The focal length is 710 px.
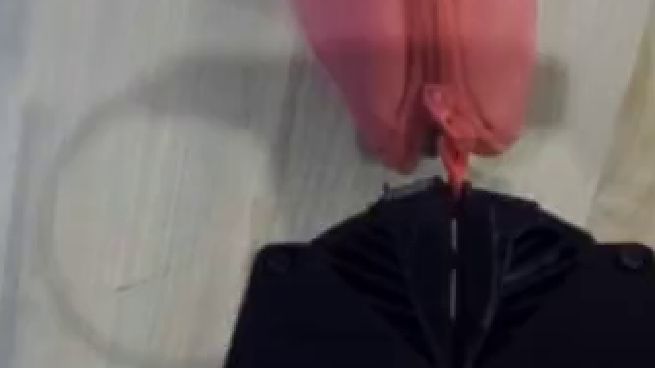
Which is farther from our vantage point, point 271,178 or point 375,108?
point 271,178

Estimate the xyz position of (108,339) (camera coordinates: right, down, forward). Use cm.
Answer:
(-8.7, 6.3, 31.2)

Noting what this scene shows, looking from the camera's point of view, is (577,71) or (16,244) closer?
(577,71)

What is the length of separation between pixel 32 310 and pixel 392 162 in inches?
6.67

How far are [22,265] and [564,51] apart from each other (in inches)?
9.08

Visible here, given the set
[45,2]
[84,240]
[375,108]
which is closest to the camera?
[375,108]

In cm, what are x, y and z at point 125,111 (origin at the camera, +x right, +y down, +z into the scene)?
(-7.5, -2.8, 28.7)

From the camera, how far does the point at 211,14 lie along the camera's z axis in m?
0.277

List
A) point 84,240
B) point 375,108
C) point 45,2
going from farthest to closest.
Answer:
point 84,240, point 45,2, point 375,108

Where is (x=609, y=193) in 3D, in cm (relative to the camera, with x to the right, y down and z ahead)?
(12.1, 0.5, 29.4)

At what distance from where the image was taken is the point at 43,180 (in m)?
0.295

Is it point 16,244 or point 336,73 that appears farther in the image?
point 16,244

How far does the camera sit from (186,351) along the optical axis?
313 millimetres

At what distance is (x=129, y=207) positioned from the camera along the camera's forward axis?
297 millimetres

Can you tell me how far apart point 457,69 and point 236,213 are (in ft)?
0.422

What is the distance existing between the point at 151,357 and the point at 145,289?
0.099ft

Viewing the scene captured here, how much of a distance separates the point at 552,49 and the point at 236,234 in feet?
0.488

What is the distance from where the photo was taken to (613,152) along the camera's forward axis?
29.0 cm

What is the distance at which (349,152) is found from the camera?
0.953 feet

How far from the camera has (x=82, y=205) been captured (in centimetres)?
29.7

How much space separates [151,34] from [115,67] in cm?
1.8

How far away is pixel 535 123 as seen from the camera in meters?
0.287

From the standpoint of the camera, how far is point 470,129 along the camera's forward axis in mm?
218
